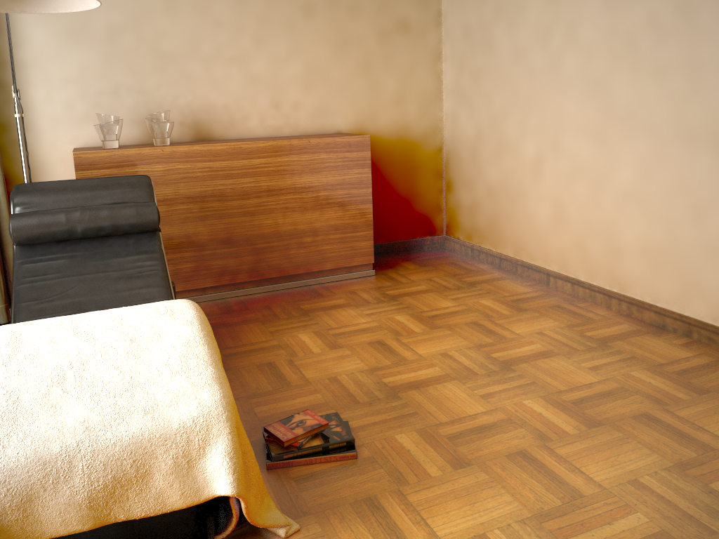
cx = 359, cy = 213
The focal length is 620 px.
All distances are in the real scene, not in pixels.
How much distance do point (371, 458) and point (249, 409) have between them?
1.84 ft

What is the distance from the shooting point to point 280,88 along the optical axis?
3996 millimetres

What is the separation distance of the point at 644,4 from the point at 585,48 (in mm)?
396

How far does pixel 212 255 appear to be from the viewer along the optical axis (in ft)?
11.6

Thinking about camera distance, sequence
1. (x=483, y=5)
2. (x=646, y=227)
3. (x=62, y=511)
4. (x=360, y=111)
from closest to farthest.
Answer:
(x=62, y=511), (x=646, y=227), (x=483, y=5), (x=360, y=111)

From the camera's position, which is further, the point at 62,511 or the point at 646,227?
the point at 646,227

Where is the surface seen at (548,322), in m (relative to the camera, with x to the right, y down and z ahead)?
(0.93, 0.53, 3.04)

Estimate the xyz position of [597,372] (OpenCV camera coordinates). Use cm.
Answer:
(95, 63, 247)

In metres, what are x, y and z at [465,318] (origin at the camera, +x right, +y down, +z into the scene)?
(0.54, 0.53, 3.14)

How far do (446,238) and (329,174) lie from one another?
129 cm

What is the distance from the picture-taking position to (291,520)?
1.64 meters

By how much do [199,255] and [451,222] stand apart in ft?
6.25

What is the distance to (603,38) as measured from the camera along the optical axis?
3068 millimetres

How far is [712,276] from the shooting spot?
2653 mm

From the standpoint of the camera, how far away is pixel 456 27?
4237 mm

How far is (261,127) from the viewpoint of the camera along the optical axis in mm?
3987

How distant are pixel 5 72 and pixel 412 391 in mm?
2767

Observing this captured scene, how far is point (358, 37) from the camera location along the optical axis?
4.16m

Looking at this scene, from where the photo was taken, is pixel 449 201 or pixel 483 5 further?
pixel 449 201

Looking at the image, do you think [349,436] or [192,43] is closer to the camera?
[349,436]

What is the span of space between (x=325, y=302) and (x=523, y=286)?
1.16m

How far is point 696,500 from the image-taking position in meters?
1.68

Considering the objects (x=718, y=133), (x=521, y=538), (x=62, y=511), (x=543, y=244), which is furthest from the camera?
(x=543, y=244)
